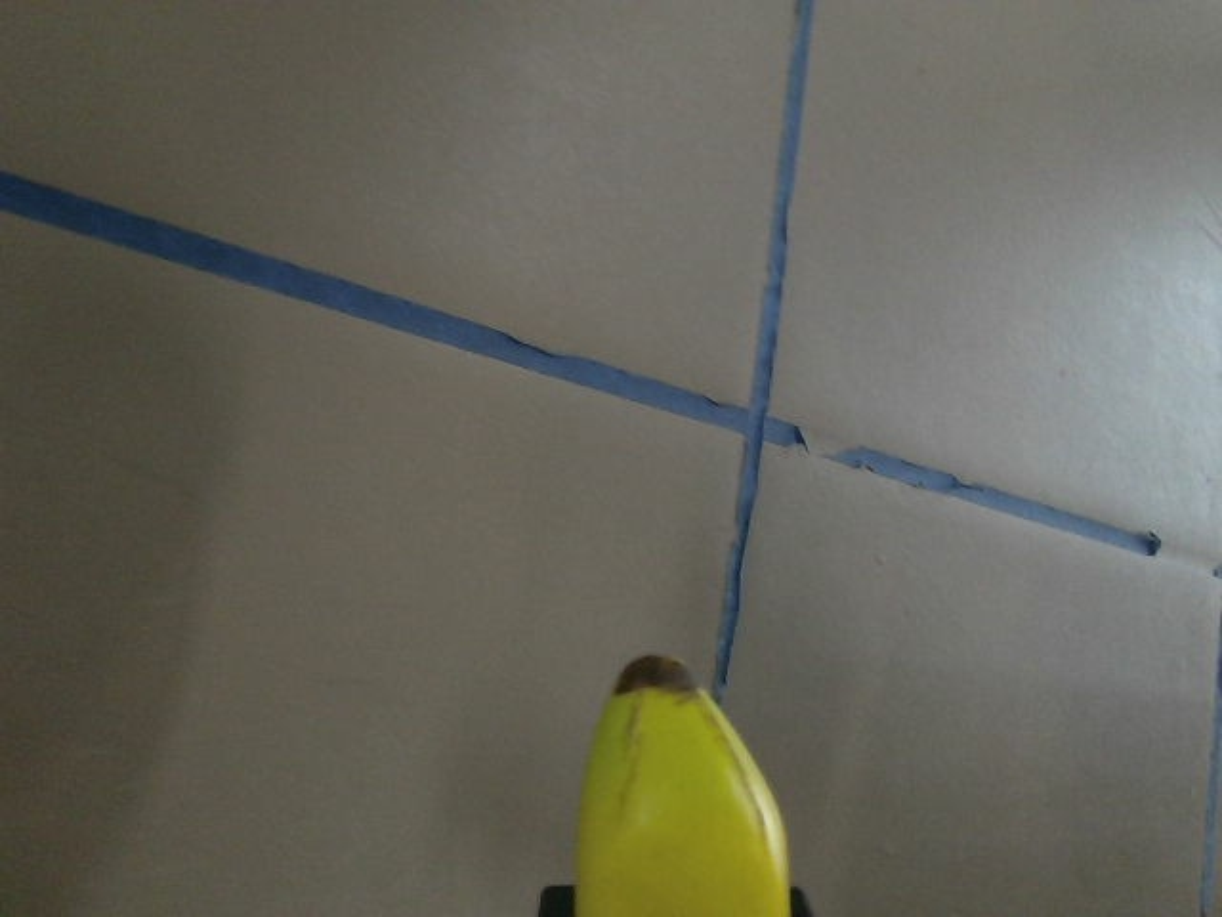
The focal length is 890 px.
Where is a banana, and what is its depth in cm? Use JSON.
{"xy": [680, 831], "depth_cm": 13.0}
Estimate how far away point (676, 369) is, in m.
0.340
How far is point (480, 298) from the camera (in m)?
0.298
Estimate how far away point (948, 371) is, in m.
0.422
